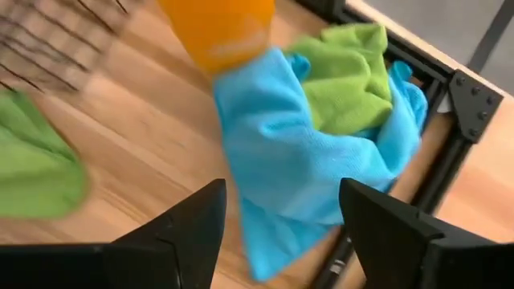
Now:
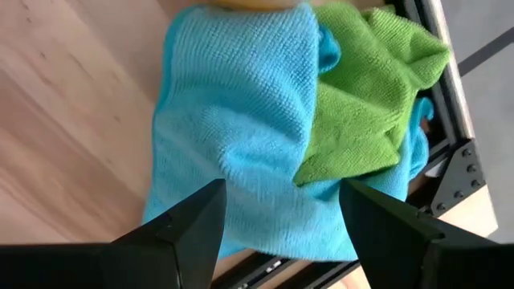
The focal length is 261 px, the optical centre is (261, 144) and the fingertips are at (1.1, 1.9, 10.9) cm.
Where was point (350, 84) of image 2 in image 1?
[326, 73]
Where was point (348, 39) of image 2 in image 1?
[311, 52]
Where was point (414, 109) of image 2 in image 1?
[389, 71]
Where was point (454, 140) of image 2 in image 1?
[444, 77]
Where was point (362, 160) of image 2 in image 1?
[363, 115]
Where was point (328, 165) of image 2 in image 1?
[340, 126]
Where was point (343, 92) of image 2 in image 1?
[322, 79]
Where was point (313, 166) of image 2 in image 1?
[329, 131]
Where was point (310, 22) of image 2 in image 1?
[277, 53]
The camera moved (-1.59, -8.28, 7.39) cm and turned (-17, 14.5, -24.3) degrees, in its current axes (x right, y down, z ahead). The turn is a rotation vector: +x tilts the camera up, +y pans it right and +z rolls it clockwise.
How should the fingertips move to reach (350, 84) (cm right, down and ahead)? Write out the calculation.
In image 1: (326, 73)
Lens distortion: small
Corrected for the turn = (326, 73) rotated by (17, -14.5, 24.3) degrees = (306, 11)
Disparity in y = 11 − 84 = -73 px
Pixels from centre = 11 − 144 = -133 px
Depth = (focal length × move down − pixels from centre × move ahead) / disparity = (261 × (-8.28) − (-133) × 7.39) / (-73) = (-2161.08 − (-982.87)) / (-73) = -1178.21 / (-73) = 16.1 cm
Right of the camera = (x − centre x) × depth / focal length = (350 − 261) × 16.1 / 261 = 5.5 cm
Down from the camera = (y − centre y) × depth / focal length = (84 − 144) × 16.1 / 261 = -3.7 cm
Offset = (right, down, depth) − fingertips = (5.5, -3.7, 16.1) − (1.1, 1.9, 10.9) = (4.4, -5.6, 5.2) cm
Is that point where the fingertips would close? no
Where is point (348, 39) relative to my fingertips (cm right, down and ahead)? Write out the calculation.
In image 1: (311, 52)
Lens distortion: small
Corrected for the turn = (311, 52) rotated by (17, -14.5, 24.3) degrees = (303, -21)
Disparity in y = -21 − 39 = -60 px
Pixels from centre = -21 − 144 = -165 px
Depth = (focal length × move down − pixels from centre × move ahead) / disparity = (261 × (-8.28) − (-165) × 7.39) / (-60) = (-2161.08 − (-1219.35)) / (-60) = -941.73 / (-60) = 15.7 cm
Right of the camera = (x − centre x) × depth / focal length = (348 − 261) × 15.7 / 261 = 5.2 cm
Down from the camera = (y − centre y) × depth / focal length = (39 − 144) × 15.7 / 261 = -6.3 cm
Offset = (right, down, depth) − fingertips = (5.2, -6.3, 15.7) − (1.1, 1.9, 10.9) = (4.1, -8.2, 4.8) cm
Is that point where the fingertips would close? no
